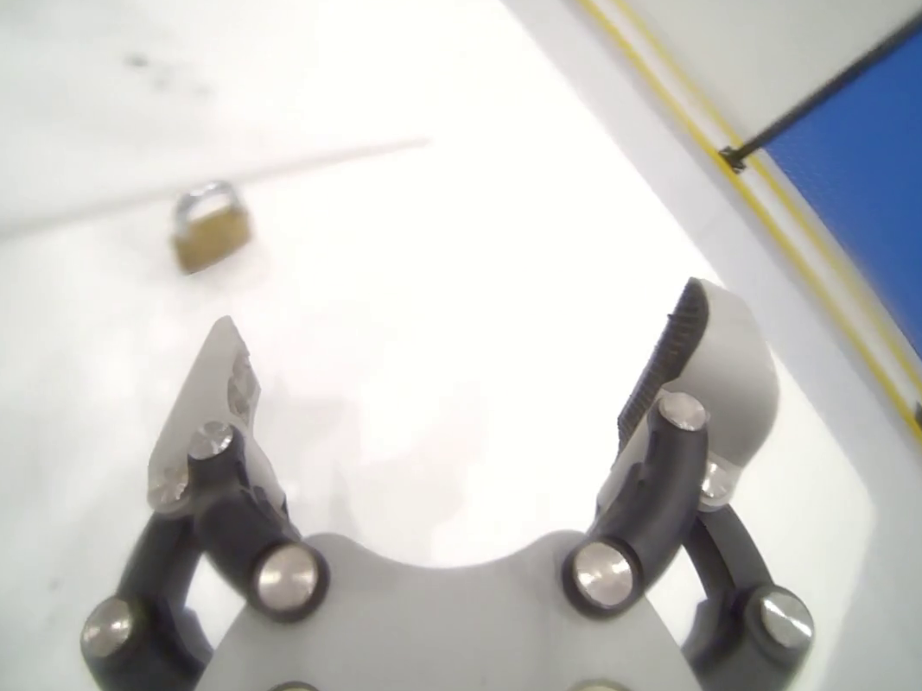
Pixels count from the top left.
The camera is separated from the padlock at x=209, y=228 by 220mm.
The physical width of the padlock at x=209, y=228 comes out to 40mm.
